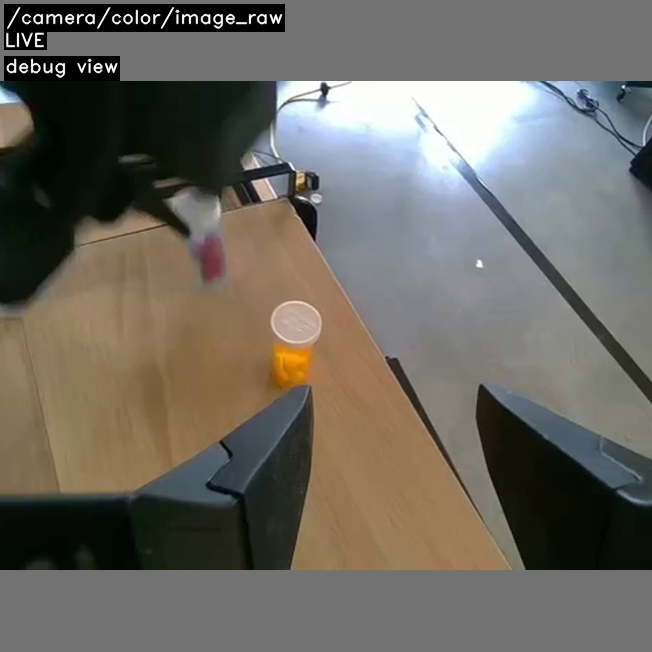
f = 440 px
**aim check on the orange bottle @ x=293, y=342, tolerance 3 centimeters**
Nope

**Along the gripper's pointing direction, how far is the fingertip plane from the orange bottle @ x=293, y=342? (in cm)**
Around 10.8 centimeters

